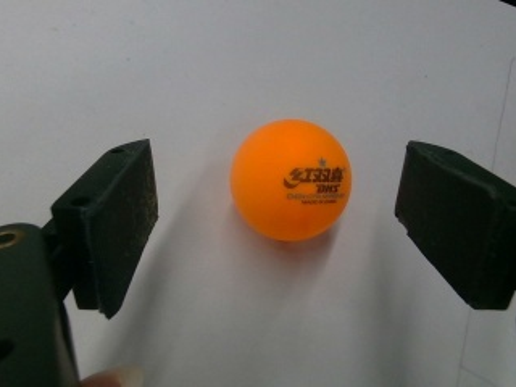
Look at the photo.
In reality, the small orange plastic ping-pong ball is 1.4 inches wide.
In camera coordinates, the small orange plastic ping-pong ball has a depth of 3.8 inches.
